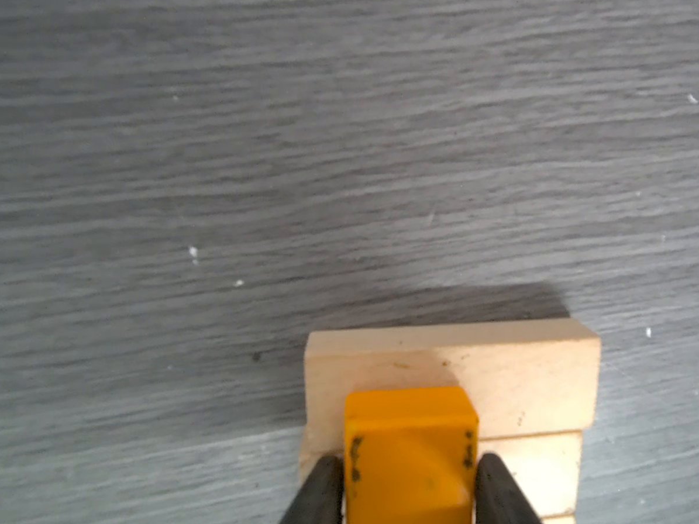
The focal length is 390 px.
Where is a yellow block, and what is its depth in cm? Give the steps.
Location: (412, 428)
Edge pixels: (347, 504), (472, 504)
Size in the image = 472 - 347 = 125 px
Actual size ~ 2.6 cm
Distance from the camera = focal length * actual size / size in the image = 390 * 2.6 / 125 = 8.1 cm
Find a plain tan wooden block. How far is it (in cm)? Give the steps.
Location: (526, 365)
Edge pixels: (305, 393), (597, 377)
Size in the image = sqrt((597 - 305)**2 + (393 - 377)**2) = 292 px
Actual size ~ 7.3 cm
Distance from the camera = focal length * actual size / size in the image = 390 * 7.3 / 292 = 9.8 cm
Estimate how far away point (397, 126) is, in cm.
9.9
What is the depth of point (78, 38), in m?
0.09
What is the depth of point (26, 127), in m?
0.09
